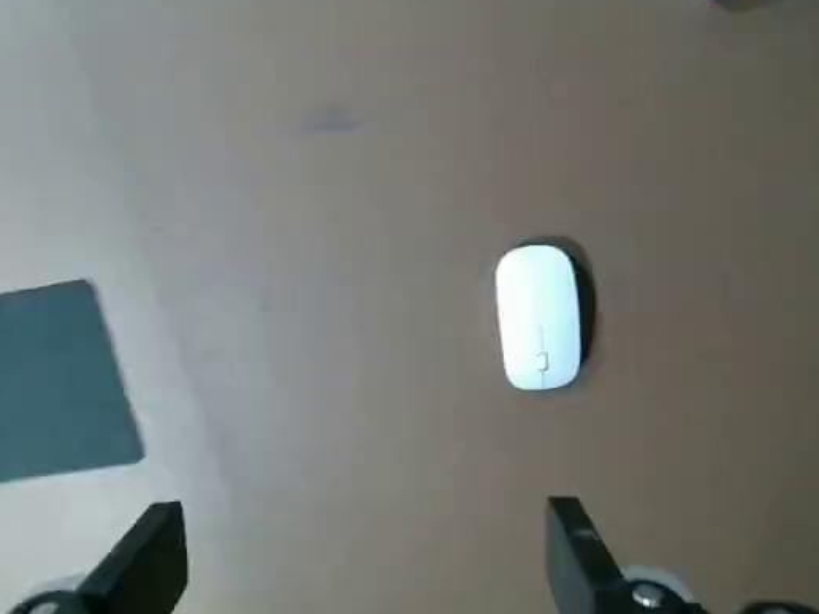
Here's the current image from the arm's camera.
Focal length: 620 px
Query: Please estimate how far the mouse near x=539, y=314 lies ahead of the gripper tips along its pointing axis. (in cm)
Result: approximately 29.9 centimeters
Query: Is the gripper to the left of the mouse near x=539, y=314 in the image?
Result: yep
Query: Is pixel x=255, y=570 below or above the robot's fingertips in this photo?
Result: below
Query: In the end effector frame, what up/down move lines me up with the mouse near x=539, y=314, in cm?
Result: 0.2 centimeters up
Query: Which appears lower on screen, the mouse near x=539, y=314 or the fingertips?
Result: the fingertips
